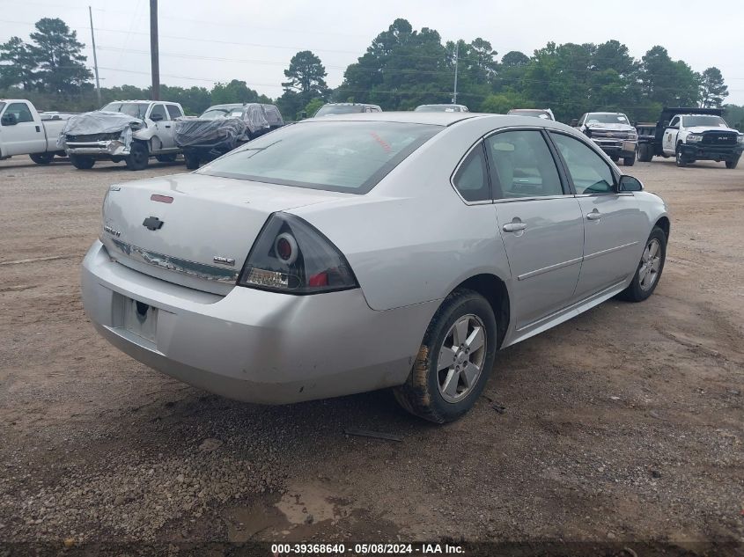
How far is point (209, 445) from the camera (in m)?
3.104
